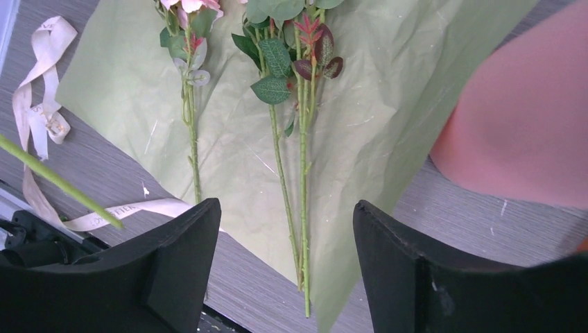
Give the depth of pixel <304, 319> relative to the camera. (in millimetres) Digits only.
362
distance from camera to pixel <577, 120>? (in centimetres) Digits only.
10.6
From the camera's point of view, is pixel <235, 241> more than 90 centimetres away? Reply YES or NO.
NO
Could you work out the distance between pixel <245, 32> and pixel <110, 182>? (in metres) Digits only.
0.285
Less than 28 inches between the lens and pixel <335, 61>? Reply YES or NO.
YES
